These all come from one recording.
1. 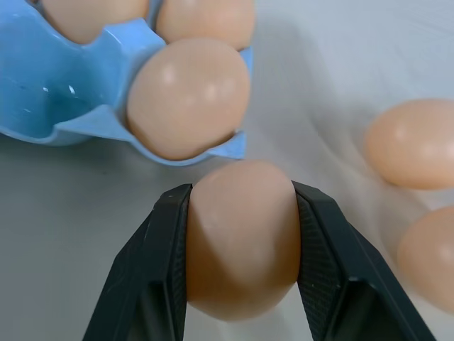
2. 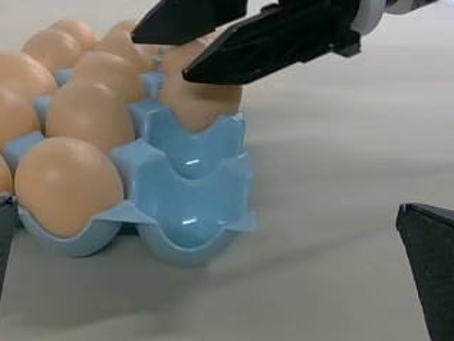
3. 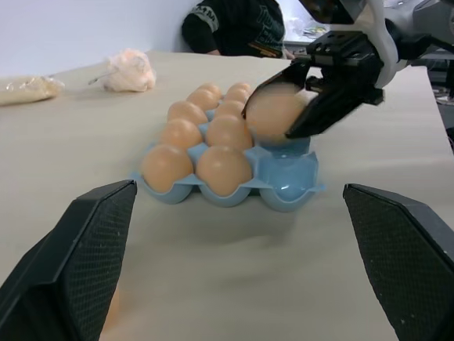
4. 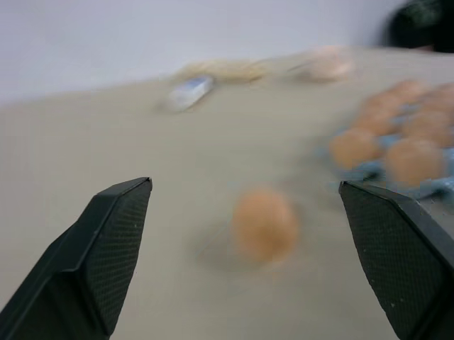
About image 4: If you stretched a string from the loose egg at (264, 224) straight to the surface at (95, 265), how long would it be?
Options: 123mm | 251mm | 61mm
123mm
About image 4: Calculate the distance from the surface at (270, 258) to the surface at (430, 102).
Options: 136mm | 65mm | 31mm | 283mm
283mm
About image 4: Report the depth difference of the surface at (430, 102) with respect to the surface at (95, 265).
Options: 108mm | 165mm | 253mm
253mm
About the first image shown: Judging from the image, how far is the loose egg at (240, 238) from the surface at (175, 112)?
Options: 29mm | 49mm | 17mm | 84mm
49mm
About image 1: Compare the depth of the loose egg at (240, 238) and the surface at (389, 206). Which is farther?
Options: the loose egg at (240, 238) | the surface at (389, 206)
the surface at (389, 206)
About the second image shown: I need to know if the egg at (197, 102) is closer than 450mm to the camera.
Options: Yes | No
Yes
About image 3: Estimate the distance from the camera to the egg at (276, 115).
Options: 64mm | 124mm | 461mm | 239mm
239mm
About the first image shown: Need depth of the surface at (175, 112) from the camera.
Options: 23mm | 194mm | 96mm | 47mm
96mm
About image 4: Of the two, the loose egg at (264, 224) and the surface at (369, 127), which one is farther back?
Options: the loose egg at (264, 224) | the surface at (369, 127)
the surface at (369, 127)
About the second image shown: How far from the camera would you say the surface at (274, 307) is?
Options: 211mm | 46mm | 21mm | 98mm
211mm
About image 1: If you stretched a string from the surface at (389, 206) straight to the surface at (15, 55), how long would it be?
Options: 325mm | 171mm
171mm
